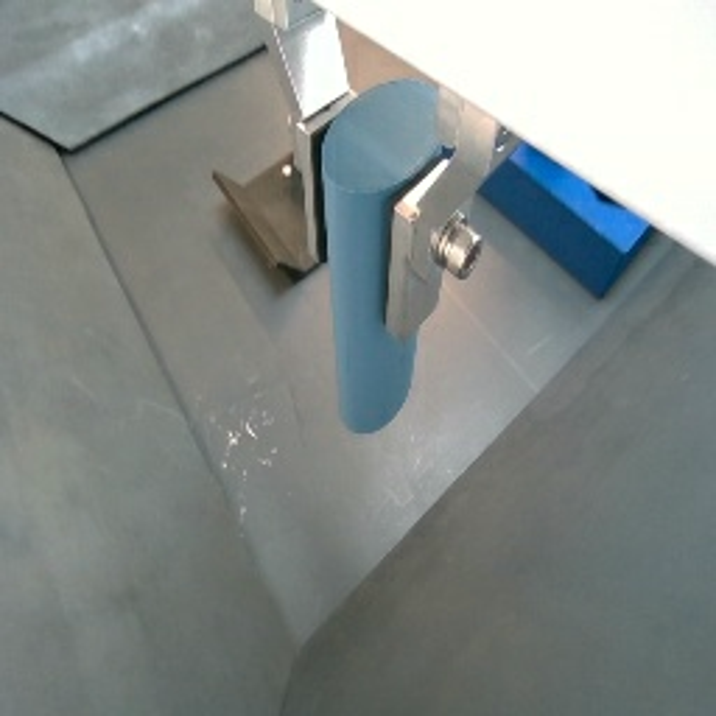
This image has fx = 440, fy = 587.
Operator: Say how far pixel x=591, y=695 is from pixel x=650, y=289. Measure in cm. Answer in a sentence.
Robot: Pixel x=591, y=695 and pixel x=650, y=289 are 31.3 cm apart.
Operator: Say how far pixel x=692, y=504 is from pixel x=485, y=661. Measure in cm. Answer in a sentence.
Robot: Pixel x=692, y=504 and pixel x=485, y=661 are 11.8 cm apart.
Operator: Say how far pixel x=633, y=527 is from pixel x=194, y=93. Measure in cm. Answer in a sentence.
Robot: Pixel x=633, y=527 and pixel x=194, y=93 are 57.9 cm apart.
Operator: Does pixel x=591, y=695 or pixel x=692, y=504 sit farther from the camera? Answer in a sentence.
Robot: From the camera's viewpoint, the farther of pixel x=591, y=695 and pixel x=692, y=504 is pixel x=692, y=504.
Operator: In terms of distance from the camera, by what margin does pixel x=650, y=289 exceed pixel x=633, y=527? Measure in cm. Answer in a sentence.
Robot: Seen from the camera, pixel x=650, y=289 lies further off than pixel x=633, y=527 by about 16.8 cm.
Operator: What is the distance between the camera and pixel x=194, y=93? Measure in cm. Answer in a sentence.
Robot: The range from the camera to pixel x=194, y=93 is 55.8 cm.
